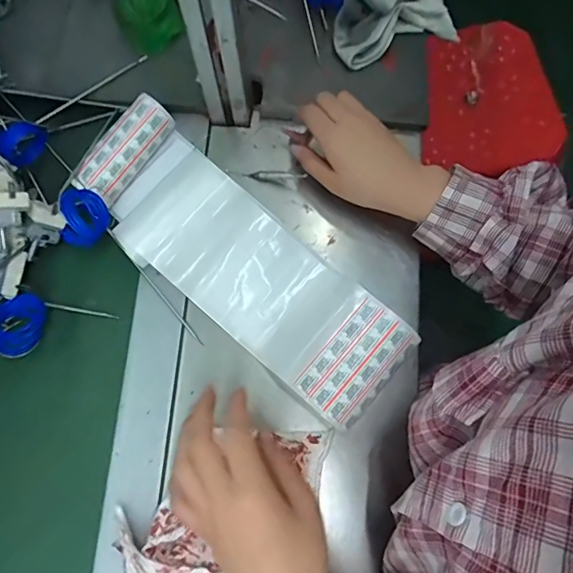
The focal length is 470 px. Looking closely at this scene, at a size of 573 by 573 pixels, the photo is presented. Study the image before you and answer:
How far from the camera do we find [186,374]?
0.43m

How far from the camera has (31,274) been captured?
459mm

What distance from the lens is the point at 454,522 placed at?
0.832 ft

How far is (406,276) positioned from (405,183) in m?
0.09

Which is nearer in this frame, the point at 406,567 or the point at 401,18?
the point at 406,567

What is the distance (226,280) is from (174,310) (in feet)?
0.18

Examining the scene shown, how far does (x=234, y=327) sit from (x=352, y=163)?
7.19 inches

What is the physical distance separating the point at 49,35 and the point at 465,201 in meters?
0.47

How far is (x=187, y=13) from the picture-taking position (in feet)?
1.17

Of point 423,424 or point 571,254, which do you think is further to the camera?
point 571,254

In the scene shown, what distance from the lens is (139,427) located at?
42.7 centimetres

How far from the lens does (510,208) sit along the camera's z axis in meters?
0.37

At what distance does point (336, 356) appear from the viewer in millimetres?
411

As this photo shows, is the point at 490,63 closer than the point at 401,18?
No

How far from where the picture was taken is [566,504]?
20.7cm

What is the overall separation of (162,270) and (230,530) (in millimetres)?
228

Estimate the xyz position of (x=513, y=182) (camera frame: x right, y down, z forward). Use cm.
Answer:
(18.3, -8.4, 38.2)

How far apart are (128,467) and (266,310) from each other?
0.604 feet

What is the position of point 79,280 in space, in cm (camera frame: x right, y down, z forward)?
(-20.2, -0.6, 46.1)

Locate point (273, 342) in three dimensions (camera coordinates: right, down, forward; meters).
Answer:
(-0.012, 0.052, 0.445)

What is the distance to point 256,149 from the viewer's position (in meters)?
0.49

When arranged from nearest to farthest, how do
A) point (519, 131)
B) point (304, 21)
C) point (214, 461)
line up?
point (214, 461), point (304, 21), point (519, 131)

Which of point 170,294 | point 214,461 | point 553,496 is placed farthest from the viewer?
point 170,294
